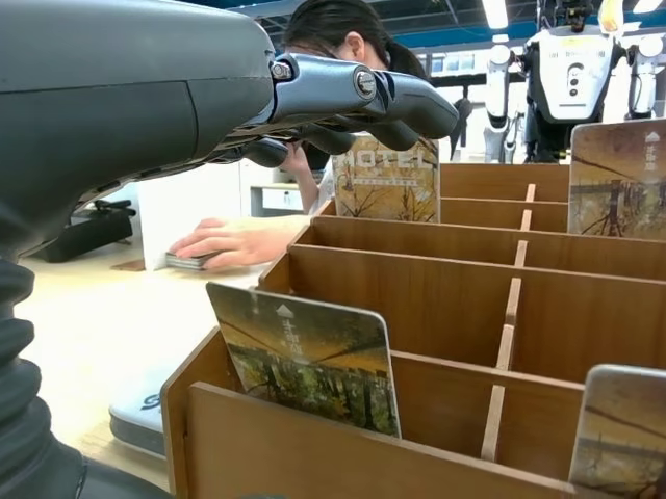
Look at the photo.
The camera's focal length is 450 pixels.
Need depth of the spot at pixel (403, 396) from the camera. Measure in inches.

About 5.4 in

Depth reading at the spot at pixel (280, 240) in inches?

About 22.5 in

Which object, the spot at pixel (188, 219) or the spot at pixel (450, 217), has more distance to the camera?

The spot at pixel (188, 219)

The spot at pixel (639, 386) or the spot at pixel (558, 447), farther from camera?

The spot at pixel (558, 447)

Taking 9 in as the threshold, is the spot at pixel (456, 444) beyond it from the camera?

No

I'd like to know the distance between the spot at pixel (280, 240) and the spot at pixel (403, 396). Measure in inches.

About 17.6 in

